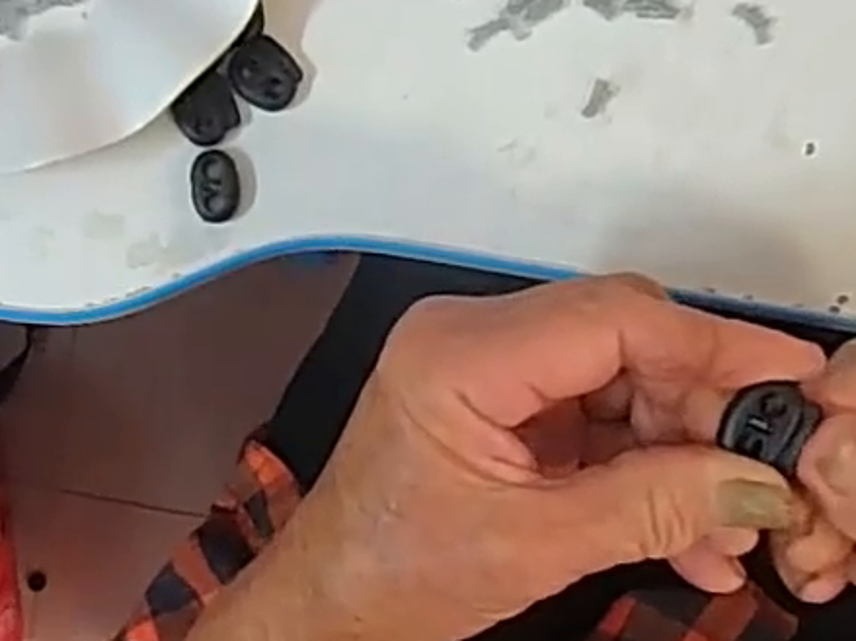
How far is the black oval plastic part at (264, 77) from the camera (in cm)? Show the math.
Endpoints: (233, 49), (294, 100)
Real span: about 2.4 cm
Span in the image = sqrt((294 - 233)^2 + (100 - 49)^2) = 80 px
Focal length: about 1140 px
Distance = focal length * real span / span in the image = 1140 * 2.4 / 80 = 34.2 cm
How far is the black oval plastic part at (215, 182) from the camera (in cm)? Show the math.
Endpoints: (215, 148), (215, 225)
Real span: about 2.4 cm
Span in the image = 225 - 148 = 77 px
Distance = focal length * real span / span in the image = 1140 * 2.4 / 77 = 35.5 cm
